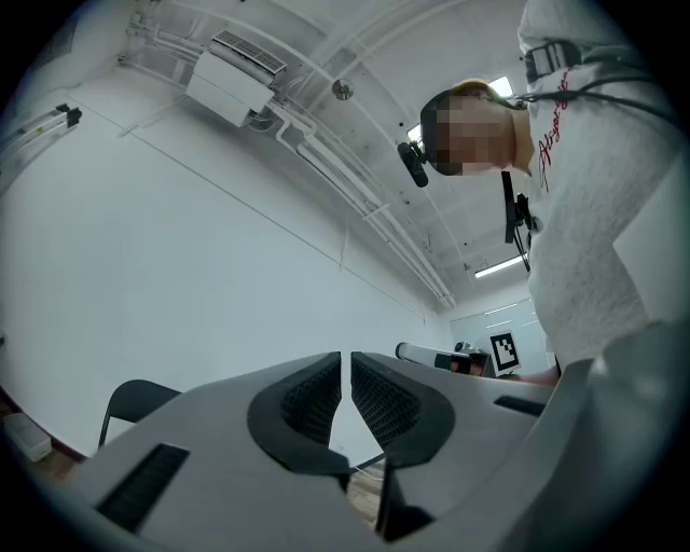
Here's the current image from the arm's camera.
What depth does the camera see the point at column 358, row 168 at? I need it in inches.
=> Looks like 71.1 inches.
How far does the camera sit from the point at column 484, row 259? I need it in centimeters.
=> 333.0 centimeters from the camera.
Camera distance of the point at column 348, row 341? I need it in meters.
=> The camera is 1.522 meters from the point at column 348, row 341.
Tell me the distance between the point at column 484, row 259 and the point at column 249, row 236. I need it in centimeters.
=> Straight line: 477.6 centimeters.
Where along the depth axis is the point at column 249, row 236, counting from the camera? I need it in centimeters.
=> That's 114.9 centimeters.
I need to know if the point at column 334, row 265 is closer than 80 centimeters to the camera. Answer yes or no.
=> no
